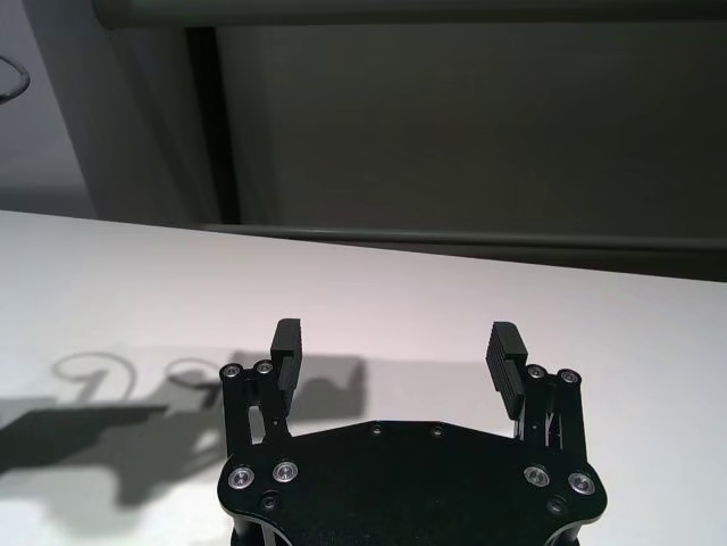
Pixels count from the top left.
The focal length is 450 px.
[INFO] point (192, 213) depth (from camera): 89.0 centimeters
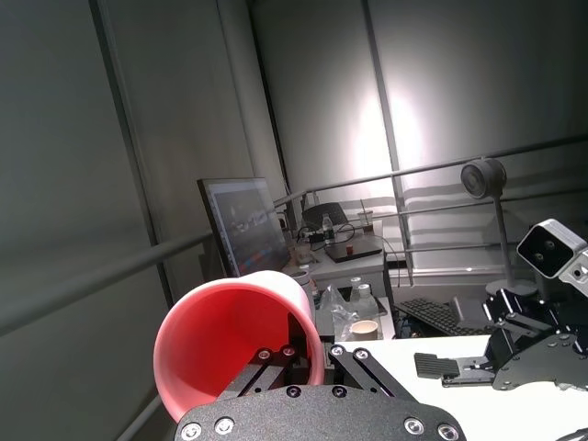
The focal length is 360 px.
[INFO] point (333, 52) depth (from camera): 297.7 centimeters
